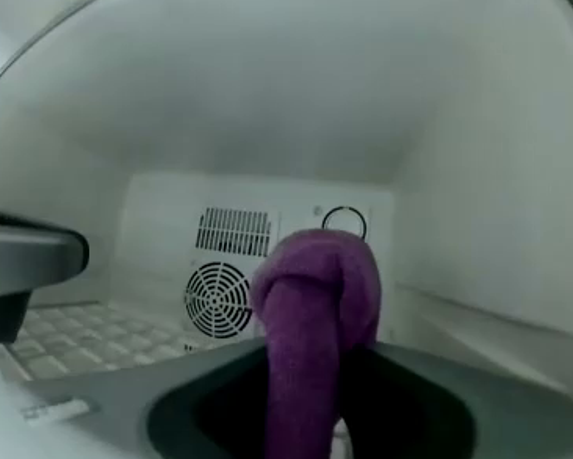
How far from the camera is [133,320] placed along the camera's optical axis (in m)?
0.258

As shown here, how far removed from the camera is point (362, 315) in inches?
3.13

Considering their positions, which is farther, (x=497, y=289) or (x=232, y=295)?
(x=232, y=295)

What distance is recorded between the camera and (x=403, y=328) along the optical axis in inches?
6.22

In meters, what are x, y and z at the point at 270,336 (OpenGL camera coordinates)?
(-0.006, -0.038, -0.082)

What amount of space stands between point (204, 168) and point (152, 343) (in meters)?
0.191

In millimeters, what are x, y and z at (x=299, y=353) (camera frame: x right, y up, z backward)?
(4, -41, -74)

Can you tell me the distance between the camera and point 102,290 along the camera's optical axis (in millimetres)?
273

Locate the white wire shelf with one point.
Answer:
(96,334)

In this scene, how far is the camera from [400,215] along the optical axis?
19.9 centimetres

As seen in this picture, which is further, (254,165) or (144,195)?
(144,195)

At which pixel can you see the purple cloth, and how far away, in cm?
(291, 411), 7.3 cm

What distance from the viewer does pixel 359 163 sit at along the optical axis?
0.193 metres

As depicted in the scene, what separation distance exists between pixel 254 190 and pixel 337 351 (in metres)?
0.205

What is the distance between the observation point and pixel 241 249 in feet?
0.821

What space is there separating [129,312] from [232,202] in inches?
7.74

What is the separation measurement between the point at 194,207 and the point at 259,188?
3.20 inches

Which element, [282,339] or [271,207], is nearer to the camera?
[282,339]

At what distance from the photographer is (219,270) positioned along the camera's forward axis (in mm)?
247
